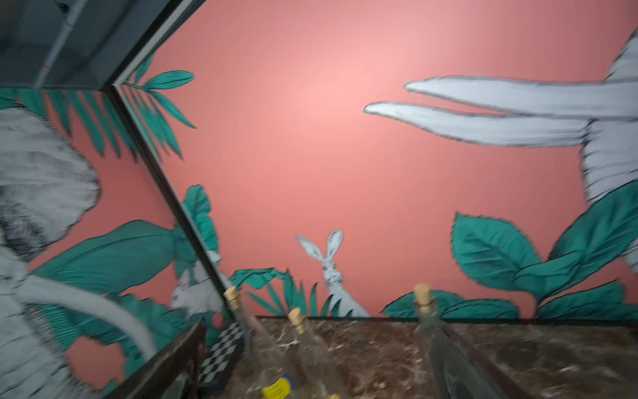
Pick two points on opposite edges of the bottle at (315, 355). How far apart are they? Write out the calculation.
Physical size ≈ 5.4 cm
Edge pixels: (300, 363), (328, 350)
Apparent size = sqrt((328 - 300)^2 + (363 - 350)^2) = 31 px
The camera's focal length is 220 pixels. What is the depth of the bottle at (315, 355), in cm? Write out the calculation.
Depth = focal length * physical size / apparent size = 220 * 5.4 / 31 = 38.3 cm
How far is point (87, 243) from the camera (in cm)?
65.0
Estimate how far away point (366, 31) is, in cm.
46.2
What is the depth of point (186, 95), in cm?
69.6
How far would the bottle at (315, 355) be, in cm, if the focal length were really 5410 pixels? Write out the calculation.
Depth = focal length * physical size / apparent size = 5410 * 5.4 / 31 = 942.4 cm
